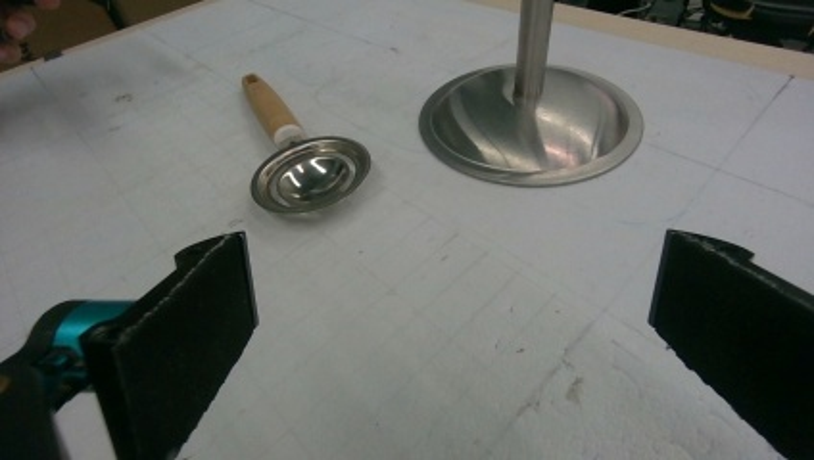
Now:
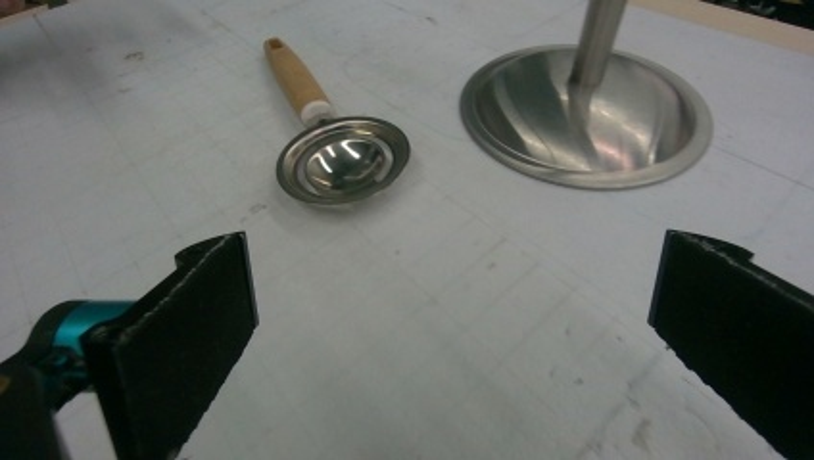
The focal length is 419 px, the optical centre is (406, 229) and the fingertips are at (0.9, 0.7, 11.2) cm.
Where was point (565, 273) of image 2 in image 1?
[510, 259]
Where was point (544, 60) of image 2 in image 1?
[496, 77]
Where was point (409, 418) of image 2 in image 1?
[369, 392]
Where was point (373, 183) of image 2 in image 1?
[338, 192]
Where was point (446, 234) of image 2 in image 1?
[404, 234]
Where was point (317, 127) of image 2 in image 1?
[288, 148]
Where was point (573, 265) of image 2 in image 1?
[518, 252]
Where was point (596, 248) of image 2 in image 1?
[539, 236]
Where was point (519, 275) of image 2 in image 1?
[469, 263]
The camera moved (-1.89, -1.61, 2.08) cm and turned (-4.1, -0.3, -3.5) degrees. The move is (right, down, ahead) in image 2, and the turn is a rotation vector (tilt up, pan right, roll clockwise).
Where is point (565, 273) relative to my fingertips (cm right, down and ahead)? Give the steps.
In image 1: (510, 259)
Lens distortion: small
Corrected for the turn = (510, 259) rotated by (4.1, 0.3, 3.5) degrees = (511, 235)
Parallax in x = 511 - 565 = -54 px
Pixels from centre = 511 - 406 = 105 px
Depth = (focal length * move right - pixels from centre * move ahead) / parallax = (419 * (-1.89) - 105 * 2.08) / (-54) = (-791.91 - 218.4) / (-54) = -1010.31 / (-54) = 18.7 cm
Right of the camera = (x - centre x) * depth / focal length = (565 - 406) * 18.7 / 419 = 7.1 cm
Down from the camera = (y - centre y) * depth / focal length = (273 - 229) * 18.7 / 419 = 2.0 cm
From the fingertips = (right, down, depth) - fingertips = (7.1, 2.0, 18.7) - (0.9, 0.7, 11.2) = (6.2, 1.3, 7.5) cm
Between the fingers? no
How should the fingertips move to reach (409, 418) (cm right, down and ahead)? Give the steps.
In image 1: (369, 392)
Lens distortion: small
Corrected for the turn = (369, 392) rotated by (4.1, 0.3, 3.5) degrees = (363, 356)
Parallax in y = 356 - 418 = -62 px
Pixels from centre = 356 - 229 = 127 px
Depth = (focal length * move down - pixels from centre * move ahead) / parallax = (419 * (-1.61) - 127 * 2.08) / (-62) = (-674.59 - 264.16) / (-62) = -938.75 / (-62) = 15.1 cm
Right of the camera = (x - centre x) * depth / focal length = (409 - 406) * 15.1 / 419 = 0.1 cm
Down from the camera = (y - centre y) * depth / focal length = (418 - 229) * 15.1 / 419 = 6.8 cm
From the fingertips = (right, down, depth) - fingertips = (0.1, 6.8, 15.1) - (0.9, 0.7, 11.2) = (-0.8, 6.1, 3.9) cm
Between the fingers? no
